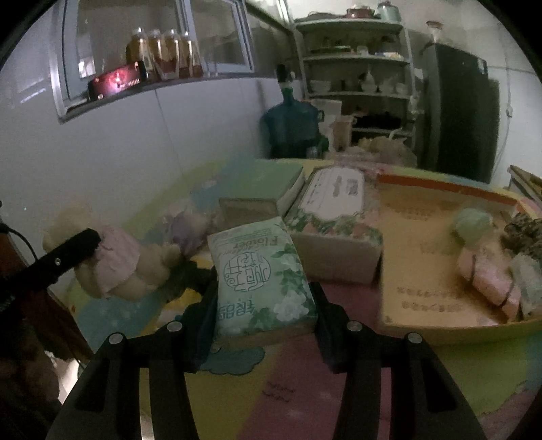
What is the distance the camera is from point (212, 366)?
0.435 ft

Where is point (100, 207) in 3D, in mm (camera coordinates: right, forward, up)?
(-330, 315, 47)

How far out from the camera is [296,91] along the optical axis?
1.387m

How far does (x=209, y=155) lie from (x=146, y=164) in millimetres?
240

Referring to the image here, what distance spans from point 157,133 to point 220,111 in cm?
29.0

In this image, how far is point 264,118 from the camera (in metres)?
0.904

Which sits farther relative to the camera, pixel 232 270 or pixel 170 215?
pixel 170 215

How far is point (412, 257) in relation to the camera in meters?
0.171

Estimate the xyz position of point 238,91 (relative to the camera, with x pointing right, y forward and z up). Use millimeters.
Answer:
(-112, 703, 569)

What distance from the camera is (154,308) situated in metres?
0.185

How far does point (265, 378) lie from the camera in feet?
0.397

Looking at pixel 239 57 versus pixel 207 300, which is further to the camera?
pixel 239 57

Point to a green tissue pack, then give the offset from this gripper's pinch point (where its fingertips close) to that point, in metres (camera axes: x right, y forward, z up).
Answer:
[261, 274], offset (-0.004, -0.027, 0.015)

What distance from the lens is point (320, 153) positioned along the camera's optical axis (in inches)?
37.45

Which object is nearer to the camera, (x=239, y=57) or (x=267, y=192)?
(x=267, y=192)

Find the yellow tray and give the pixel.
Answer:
(440,325)

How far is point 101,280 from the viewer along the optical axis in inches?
4.43

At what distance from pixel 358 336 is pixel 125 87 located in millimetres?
551

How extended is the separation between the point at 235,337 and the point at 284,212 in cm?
12.8
